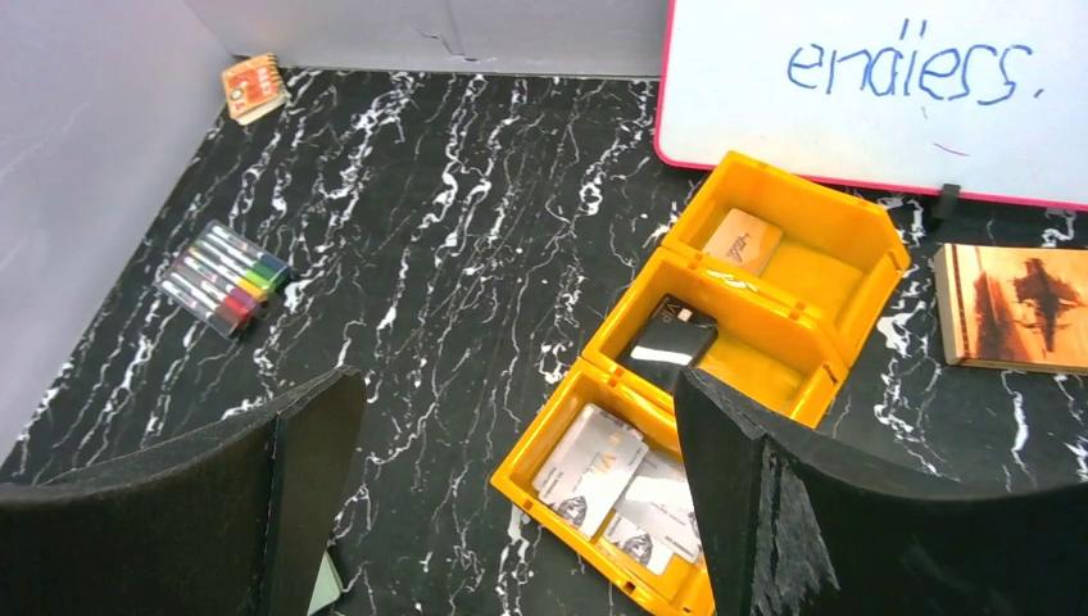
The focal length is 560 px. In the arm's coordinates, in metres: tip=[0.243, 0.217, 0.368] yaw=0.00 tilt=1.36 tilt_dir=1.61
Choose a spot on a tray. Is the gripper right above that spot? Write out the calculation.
Tray: pixel (513, 488)
Going straight down, the gripper lands at: (624, 529)
Gap right in the image ≈ -0.073 m
Gap up in the image ≈ 0.023 m
Image right, in the arm's axes = (cos(yaw), sin(yaw)) = (cos(0.00), sin(0.00)) = (1.000, 0.000)
Image up, in the arm's axes = (-sin(yaw), cos(yaw)) = (0.000, 1.000)
Move = gap right × image right + gap up × image up = -0.073 × (1.000, 0.000) + 0.023 × (0.000, 1.000) = (-0.073, 0.023) m
Target = tip + move = (0.243, 0.217) + (-0.073, 0.023) = (0.170, 0.240) m
Distance to move = √((-0.073)² + 0.023²) = 0.077 m
Lined up (within 0.02 m)? 0.077 ≥ 0.02, so no
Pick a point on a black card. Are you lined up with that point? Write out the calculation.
Black card: pixel (674, 340)
Going straight down, the gripper lands at: (624, 529)
Gap right in the image ≈ 0.057 m
Gap up in the image ≈ 0.152 m
Image right, in the arm's axes = (cos(yaw), sin(yaw)) = (cos(0.00), sin(0.00)) = (1.000, 0.000)
Image up, in the arm's axes = (-sin(yaw), cos(yaw)) = (0.000, 1.000)
Move = gap right × image right + gap up × image up = 0.057 × (1.000, 0.000) + 0.152 × (0.000, 1.000) = (0.057, 0.152) m
Target = tip + move = (0.243, 0.217) + (0.057, 0.152) = (0.300, 0.369) m
Distance to move = √(0.057² + 0.152²) = 0.162 m
Lined up (within 0.02 m)? 0.162 ≥ 0.02, so no
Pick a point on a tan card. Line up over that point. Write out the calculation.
Tan card: pixel (744, 240)
Going straight down, the gripper lands at: (624, 529)
Gap right in the image ≈ 0.136 m
Gap up in the image ≈ 0.251 m
Image right, in the arm's axes = (cos(yaw), sin(yaw)) = (cos(0.00), sin(0.00)) = (1.000, 0.000)
Image up, in the arm's axes = (-sin(yaw), cos(yaw)) = (0.000, 1.000)
Move = gap right × image right + gap up × image up = 0.136 × (1.000, 0.000) + 0.251 × (0.000, 1.000) = (0.136, 0.251) m
Target = tip + move = (0.243, 0.217) + (0.136, 0.251) = (0.379, 0.468) m
Distance to move = √(0.136² + 0.251²) = 0.285 m
Already lined up (within 0.02 m)? 0.285 ≥ 0.02, so no
